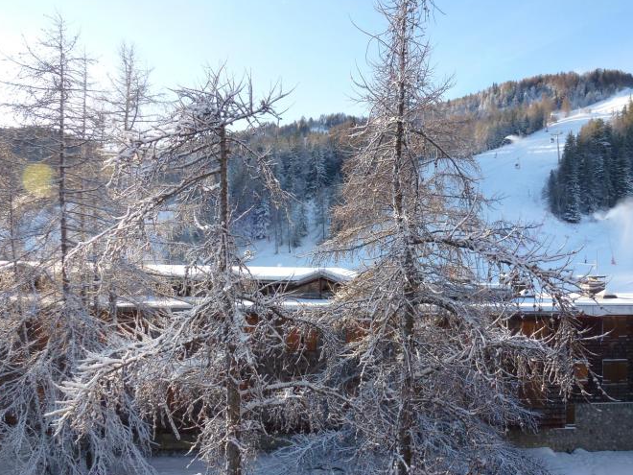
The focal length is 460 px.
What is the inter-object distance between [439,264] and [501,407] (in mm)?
3151

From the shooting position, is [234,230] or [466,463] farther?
[466,463]

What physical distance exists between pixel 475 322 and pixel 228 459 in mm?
2741

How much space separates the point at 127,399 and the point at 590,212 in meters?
61.2

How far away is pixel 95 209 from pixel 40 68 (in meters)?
2.88

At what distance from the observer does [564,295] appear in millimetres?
3918

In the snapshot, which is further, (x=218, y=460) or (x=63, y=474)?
(x=63, y=474)

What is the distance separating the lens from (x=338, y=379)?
10.0 meters

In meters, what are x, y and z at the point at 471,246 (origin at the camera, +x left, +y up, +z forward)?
(-1.37, -0.08, 4.09)

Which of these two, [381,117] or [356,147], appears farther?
[356,147]

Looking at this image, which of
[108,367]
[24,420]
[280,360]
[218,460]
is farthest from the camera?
[280,360]

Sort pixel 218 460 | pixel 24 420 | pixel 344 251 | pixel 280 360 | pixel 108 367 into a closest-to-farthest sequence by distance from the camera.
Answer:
pixel 108 367, pixel 218 460, pixel 344 251, pixel 24 420, pixel 280 360

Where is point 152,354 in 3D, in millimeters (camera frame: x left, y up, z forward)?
(1434, -1022, 4073)

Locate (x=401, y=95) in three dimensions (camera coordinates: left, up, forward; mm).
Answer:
(-940, 1566, 5144)

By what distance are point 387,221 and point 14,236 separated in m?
7.96

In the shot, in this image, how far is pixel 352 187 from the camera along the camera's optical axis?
621 centimetres

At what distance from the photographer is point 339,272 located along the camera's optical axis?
1418 cm

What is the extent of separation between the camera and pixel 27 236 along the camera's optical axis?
31.0ft

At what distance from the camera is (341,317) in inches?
200

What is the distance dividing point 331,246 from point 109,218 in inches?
208

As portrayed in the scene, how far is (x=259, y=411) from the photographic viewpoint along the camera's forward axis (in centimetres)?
496

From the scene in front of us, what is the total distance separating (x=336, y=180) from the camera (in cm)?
5401

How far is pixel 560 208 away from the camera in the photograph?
56.4 m
